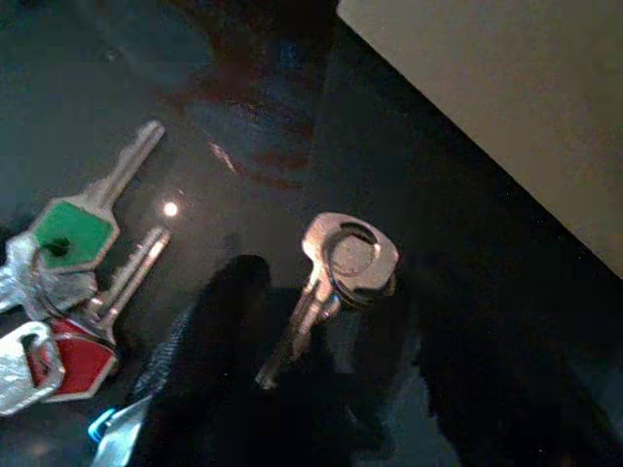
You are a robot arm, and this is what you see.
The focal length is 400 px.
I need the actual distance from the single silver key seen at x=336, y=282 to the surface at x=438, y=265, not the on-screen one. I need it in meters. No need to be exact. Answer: Around 0.03 metres
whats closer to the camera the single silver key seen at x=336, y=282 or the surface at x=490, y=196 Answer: The single silver key seen at x=336, y=282
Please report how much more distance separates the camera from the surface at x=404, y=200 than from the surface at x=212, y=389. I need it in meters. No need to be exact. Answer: Around 0.07 metres
